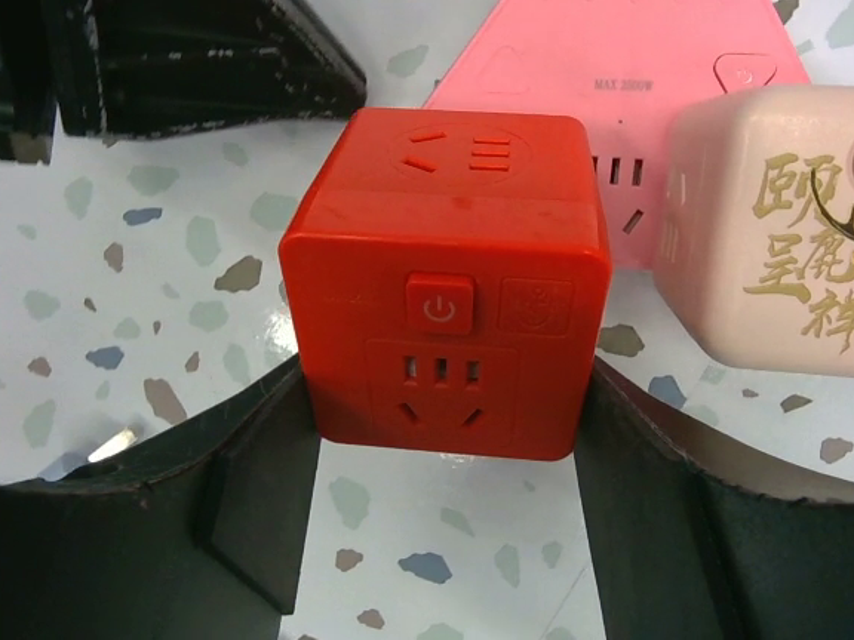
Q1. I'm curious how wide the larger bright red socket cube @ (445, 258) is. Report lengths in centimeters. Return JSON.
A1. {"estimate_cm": 5.8}

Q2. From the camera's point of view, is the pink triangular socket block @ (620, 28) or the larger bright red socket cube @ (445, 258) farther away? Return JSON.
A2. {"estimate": "pink triangular socket block"}

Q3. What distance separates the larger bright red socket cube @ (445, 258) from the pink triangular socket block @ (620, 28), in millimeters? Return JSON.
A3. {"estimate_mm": 99}

